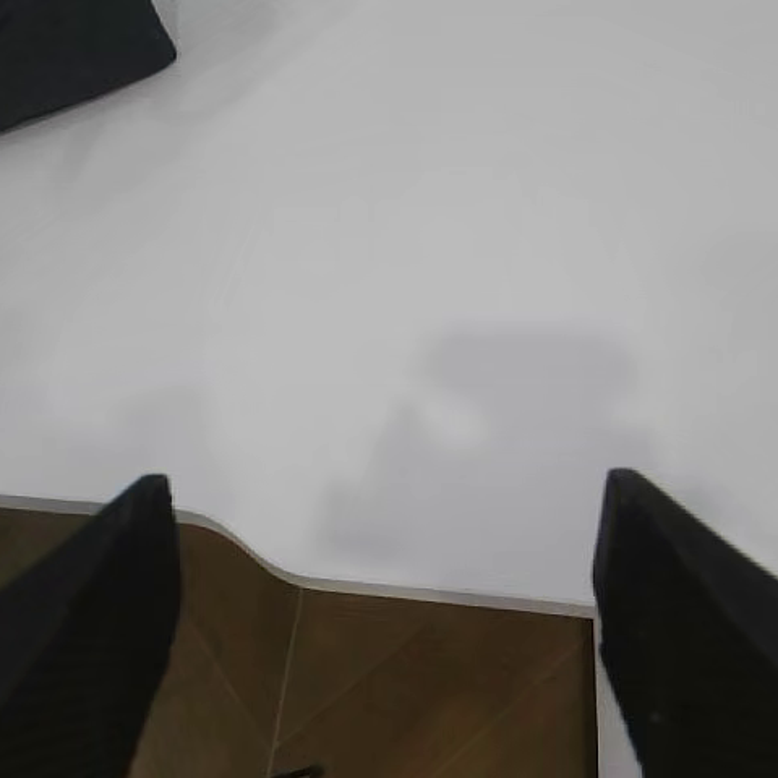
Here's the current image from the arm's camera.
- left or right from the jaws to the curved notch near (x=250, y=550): left
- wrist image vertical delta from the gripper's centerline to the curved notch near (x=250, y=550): down 0.152 m
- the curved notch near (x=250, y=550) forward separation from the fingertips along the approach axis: 0.191 m
